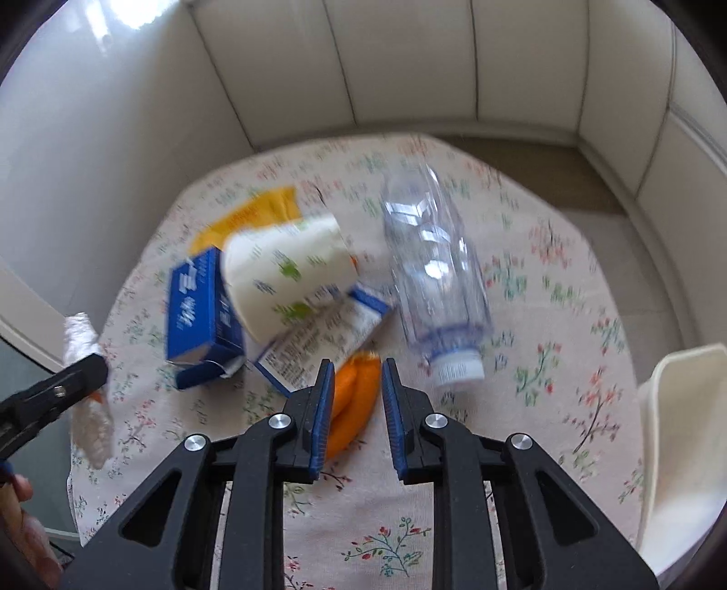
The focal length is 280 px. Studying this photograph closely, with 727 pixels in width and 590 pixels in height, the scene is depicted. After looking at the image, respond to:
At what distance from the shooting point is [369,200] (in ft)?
0.918

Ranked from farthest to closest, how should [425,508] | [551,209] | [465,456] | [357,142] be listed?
[357,142] > [551,209] > [425,508] > [465,456]

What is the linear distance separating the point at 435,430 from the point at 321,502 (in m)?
0.128

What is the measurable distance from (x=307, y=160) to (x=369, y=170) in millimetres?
95

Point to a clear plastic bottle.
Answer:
(432,282)

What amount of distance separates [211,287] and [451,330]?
7.39 inches

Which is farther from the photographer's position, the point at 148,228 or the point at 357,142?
the point at 148,228

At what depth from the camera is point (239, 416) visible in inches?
7.50

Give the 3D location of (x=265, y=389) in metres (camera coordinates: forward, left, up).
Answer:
(0.200, 0.072, -0.068)

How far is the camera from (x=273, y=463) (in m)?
0.063

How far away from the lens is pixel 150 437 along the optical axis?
0.188m

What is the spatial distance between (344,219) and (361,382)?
16.5 cm

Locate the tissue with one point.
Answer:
[92,433]

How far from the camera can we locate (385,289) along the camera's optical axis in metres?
0.222

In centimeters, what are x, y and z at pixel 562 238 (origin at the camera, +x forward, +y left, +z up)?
(21.6, -19.9, 6.0)

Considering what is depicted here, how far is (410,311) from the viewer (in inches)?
6.69

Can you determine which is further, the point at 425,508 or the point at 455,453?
the point at 425,508

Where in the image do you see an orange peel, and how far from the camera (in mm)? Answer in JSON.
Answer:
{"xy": [352, 400], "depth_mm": 166}

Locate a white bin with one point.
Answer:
[682,445]

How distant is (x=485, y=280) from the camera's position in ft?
0.676

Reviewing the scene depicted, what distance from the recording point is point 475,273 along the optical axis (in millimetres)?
166
